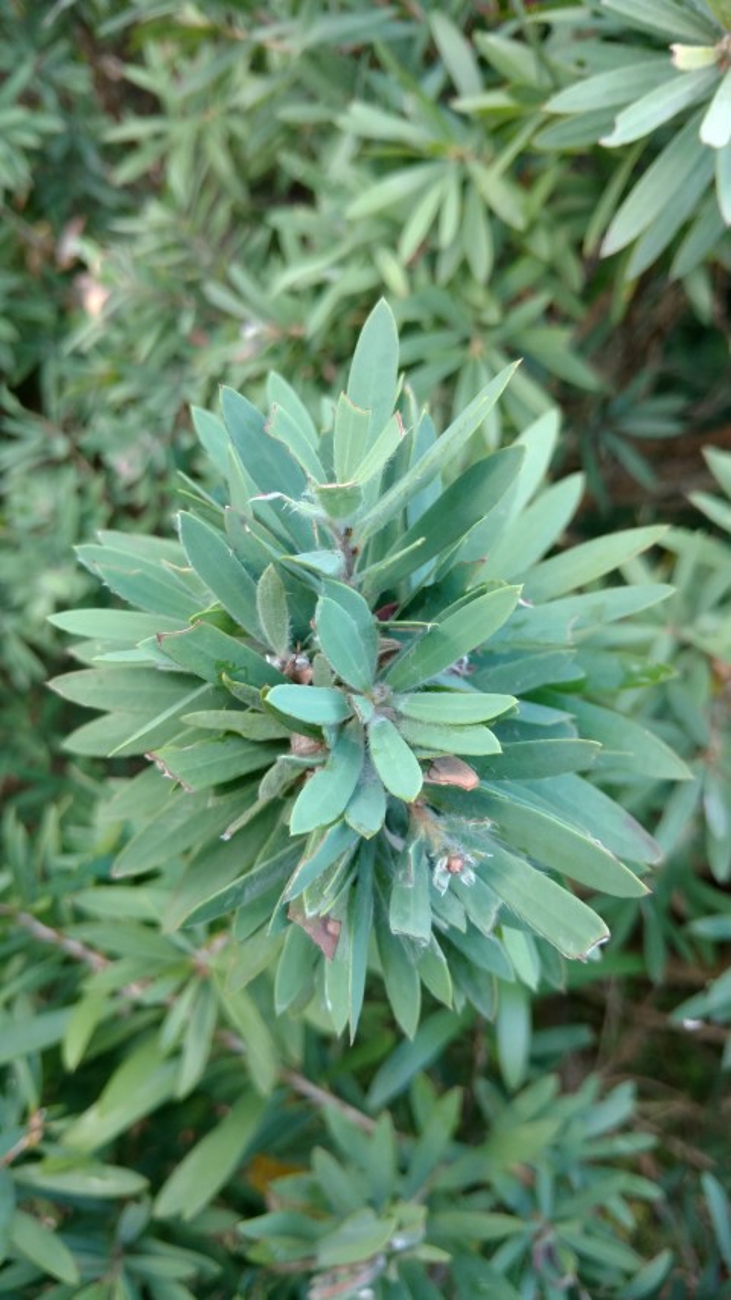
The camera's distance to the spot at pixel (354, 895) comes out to 28.7 centimetres.
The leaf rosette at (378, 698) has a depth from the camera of 27.9 centimetres.
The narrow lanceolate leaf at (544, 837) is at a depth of 27.6 centimetres.
